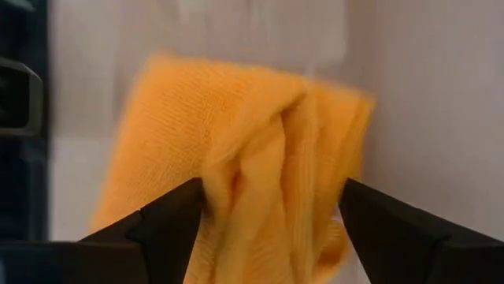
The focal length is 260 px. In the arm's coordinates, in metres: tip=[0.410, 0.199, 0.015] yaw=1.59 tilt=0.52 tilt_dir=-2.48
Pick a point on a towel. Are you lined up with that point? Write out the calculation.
Towel: at (254, 128)
Where the gripper would land: (274, 187)
Gap right in the picture ≈ -0.004 m
Gap up in the picture ≈ 0.024 m
Picture right, in the arm's axes = (cos(yaw), sin(yaw)) = (cos(1.59), sin(1.59)) = (-0.019, 1.000)
Picture up, in the arm's axes = (-sin(yaw), cos(yaw)) = (-1.000, -0.019)
Move = gap right * picture right + gap up * picture up = -0.004 * (-0.019, 1.000) + 0.024 * (-1.000, -0.019) = (-0.024, -0.004) m
New position = tip + move = (0.410, 0.199) + (-0.024, -0.004) = (0.386, 0.195) m
Distance to move = sqrt((-0.024)^2 + (-0.004)^2) = 0.024 m
Lined up (within 0.02 m)? 0.024 >= 0.02, so no
